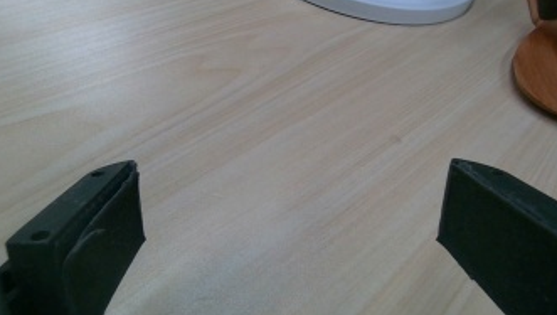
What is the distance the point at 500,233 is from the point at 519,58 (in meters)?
0.239

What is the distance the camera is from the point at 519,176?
0.201m

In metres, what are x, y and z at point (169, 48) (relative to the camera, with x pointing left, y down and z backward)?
(0.065, -0.064, -0.211)

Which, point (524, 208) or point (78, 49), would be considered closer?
point (524, 208)

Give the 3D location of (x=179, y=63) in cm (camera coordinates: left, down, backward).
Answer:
(5.7, -5.4, -20.4)

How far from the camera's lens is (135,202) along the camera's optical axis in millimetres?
89

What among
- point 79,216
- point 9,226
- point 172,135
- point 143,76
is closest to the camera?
point 79,216

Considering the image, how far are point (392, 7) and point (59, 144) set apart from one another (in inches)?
9.20

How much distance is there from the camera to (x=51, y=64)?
185mm

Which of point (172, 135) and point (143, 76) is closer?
point (172, 135)

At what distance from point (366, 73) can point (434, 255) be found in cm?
11.9

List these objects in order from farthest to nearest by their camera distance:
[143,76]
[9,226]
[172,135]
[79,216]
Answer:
[143,76], [172,135], [9,226], [79,216]

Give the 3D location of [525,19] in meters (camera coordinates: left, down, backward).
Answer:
(-0.210, -0.118, -0.322)

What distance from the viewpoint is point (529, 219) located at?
72 mm

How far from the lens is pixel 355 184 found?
176 mm

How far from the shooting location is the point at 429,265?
0.157m

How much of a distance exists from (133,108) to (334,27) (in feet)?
0.496

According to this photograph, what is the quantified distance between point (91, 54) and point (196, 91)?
0.063 m

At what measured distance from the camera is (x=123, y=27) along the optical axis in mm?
214

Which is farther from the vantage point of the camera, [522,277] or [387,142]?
[387,142]

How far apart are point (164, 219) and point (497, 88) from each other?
22.8cm

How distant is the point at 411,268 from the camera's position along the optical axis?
155 mm

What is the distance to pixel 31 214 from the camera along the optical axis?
0.136 metres
